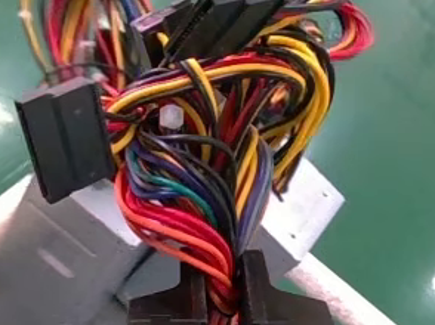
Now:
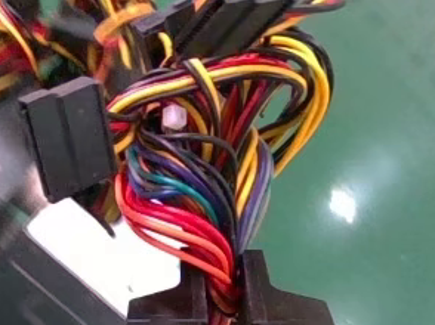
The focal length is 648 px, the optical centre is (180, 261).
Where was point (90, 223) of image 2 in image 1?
hidden
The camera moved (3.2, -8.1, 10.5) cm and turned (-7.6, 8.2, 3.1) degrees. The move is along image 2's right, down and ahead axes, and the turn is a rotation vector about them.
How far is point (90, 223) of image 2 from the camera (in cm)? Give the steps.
In image 1: hidden, so can't triangulate
Estimated depth: about 29.1 cm
